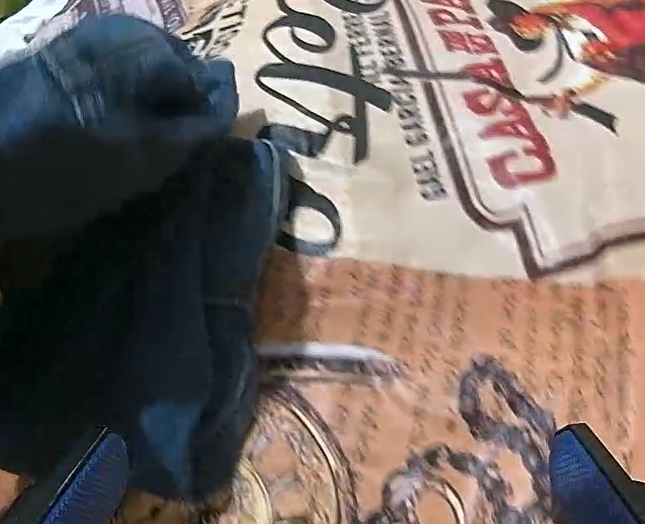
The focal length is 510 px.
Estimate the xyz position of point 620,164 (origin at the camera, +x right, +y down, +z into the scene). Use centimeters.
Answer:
(16.1, -5.4, 23.8)

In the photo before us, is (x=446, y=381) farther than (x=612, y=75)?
No

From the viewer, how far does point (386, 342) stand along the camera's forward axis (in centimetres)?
22.5

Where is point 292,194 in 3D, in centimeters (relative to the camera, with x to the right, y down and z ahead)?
(-1.6, -3.6, 26.5)

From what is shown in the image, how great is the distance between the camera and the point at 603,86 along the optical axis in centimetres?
26.8

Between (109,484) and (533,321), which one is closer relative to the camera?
(109,484)

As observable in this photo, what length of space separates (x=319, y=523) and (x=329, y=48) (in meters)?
0.271

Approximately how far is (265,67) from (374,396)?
215mm

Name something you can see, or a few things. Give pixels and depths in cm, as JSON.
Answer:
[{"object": "printed newspaper-pattern bedspread", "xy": [579, 302], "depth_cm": 21.0}]

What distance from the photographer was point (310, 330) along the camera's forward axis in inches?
9.26

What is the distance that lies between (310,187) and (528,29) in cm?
20.2

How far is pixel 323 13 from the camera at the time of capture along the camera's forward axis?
32.2 centimetres

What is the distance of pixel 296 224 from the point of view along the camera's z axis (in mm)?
260

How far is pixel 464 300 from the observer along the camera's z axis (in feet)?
0.739

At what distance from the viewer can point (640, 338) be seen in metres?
0.192

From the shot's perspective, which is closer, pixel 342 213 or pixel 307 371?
pixel 307 371

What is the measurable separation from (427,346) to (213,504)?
11.8cm

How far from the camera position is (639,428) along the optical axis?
0.172 m
